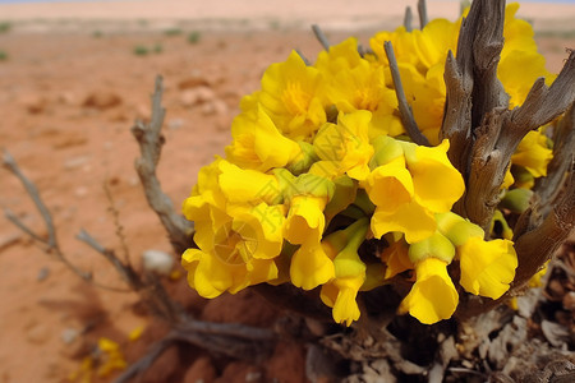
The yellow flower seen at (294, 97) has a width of 1.9 in.
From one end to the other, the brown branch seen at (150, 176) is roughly 5.5 in.
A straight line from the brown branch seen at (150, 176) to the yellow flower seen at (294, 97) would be 6.1 in long.
